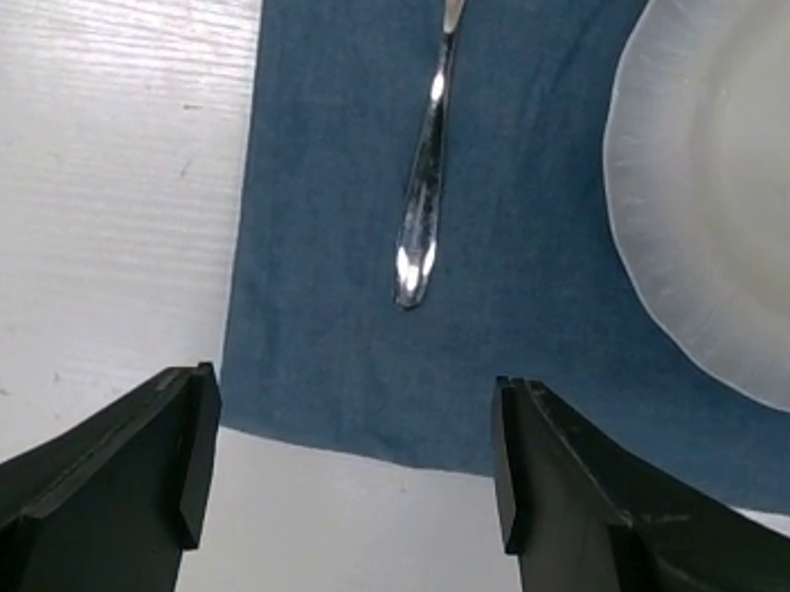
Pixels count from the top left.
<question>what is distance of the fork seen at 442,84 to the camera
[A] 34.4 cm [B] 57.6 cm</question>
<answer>[A]</answer>
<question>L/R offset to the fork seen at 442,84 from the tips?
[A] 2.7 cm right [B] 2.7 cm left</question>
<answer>[A]</answer>
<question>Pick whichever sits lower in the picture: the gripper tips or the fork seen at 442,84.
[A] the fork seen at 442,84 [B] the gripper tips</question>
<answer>[B]</answer>
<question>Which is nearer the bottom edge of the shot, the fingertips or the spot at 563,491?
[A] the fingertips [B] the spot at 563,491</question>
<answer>[B]</answer>
